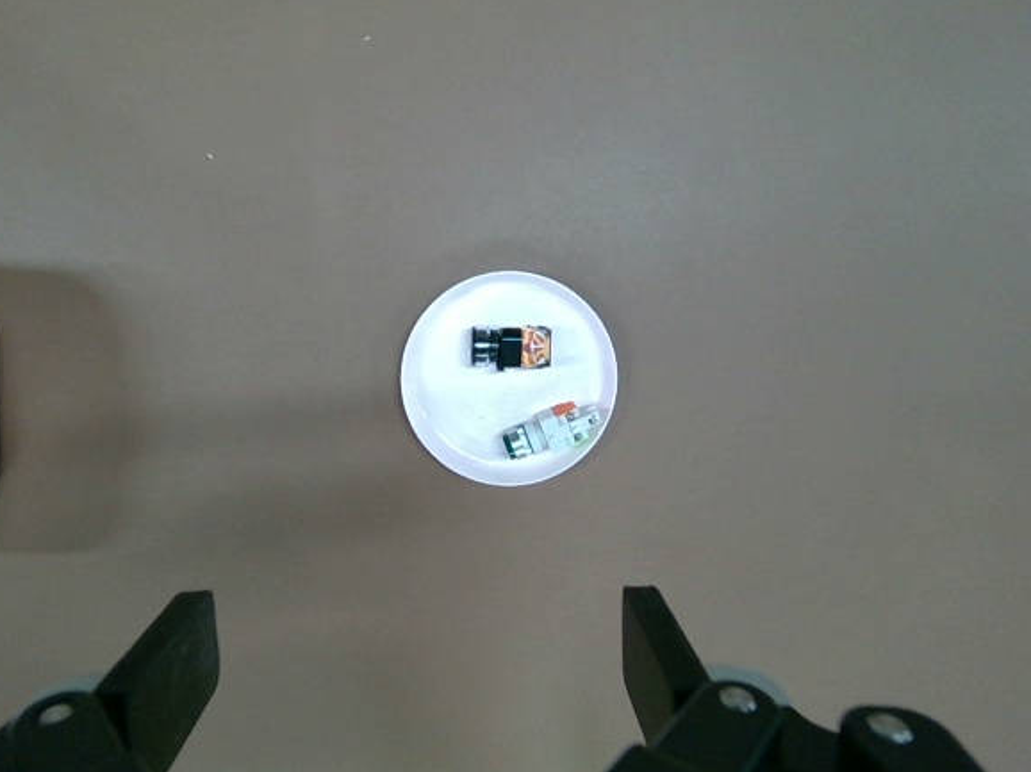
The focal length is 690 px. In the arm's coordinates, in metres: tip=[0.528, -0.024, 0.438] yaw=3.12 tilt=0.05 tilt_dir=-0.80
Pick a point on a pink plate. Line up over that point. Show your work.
Pink plate: at (462, 400)
Where the gripper would land: (465, 378)
Gap right in the picture ≈ -0.003 m
Gap up in the picture ≈ -0.019 m
Picture right, in the arm's axes = (cos(yaw), sin(yaw)) = (cos(3.12), sin(3.12)) = (-1.000, 0.022)
Picture up, in the arm's axes = (-sin(yaw), cos(yaw)) = (-0.022, -1.000)
Move = gap right · picture right + gap up · picture up = -0.003 · (-1.000, 0.022) + (-0.019) · (-0.022, -1.000) = (0.003, 0.019) m
Goal = tip + move = (0.528, -0.024) + (0.003, 0.019) = (0.531, -0.005) m
Length of the move = √(0.003² + 0.019²) = 0.019 m
Already lined up (within 0.02 m)? 0.019 < 0.02, so yes
